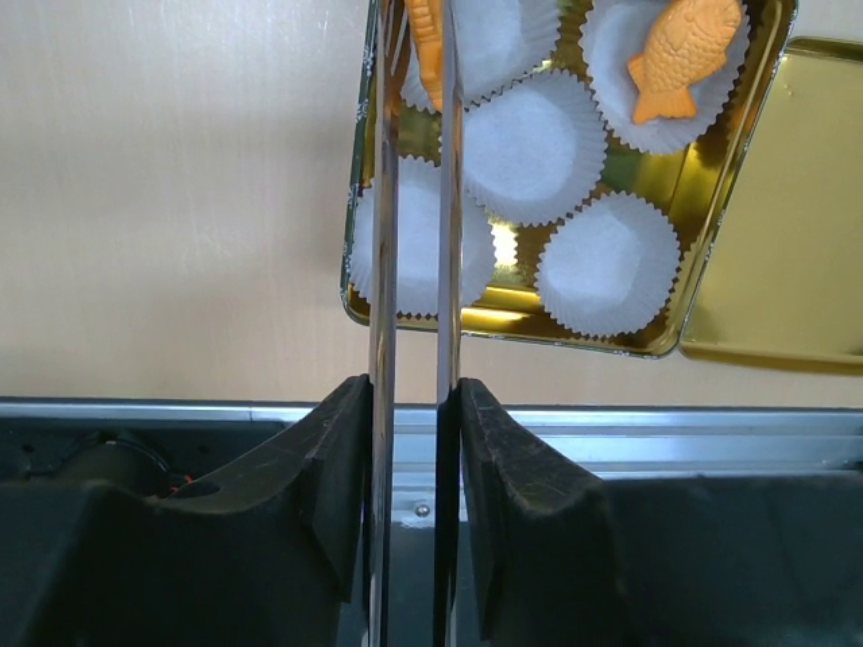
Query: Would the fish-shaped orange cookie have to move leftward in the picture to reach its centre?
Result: Yes.
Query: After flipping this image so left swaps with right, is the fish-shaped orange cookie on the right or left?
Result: Left.
